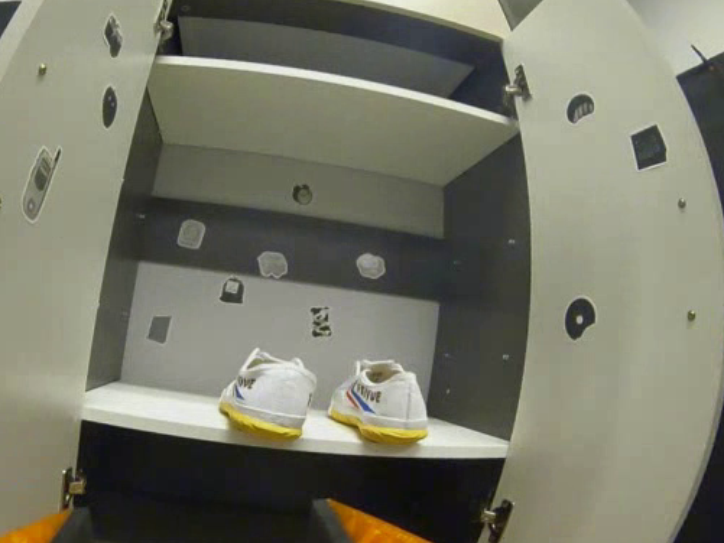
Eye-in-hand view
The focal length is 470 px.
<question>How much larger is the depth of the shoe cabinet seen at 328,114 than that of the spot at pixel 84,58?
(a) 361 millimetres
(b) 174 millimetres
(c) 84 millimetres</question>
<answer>a</answer>
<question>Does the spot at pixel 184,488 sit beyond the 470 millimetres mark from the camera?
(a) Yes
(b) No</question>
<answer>a</answer>
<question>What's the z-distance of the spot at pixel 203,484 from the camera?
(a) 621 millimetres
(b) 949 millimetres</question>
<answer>a</answer>
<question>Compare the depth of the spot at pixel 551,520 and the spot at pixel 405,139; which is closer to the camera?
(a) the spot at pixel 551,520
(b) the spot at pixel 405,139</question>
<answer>a</answer>
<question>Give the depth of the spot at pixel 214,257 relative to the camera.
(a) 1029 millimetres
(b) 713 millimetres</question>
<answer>b</answer>
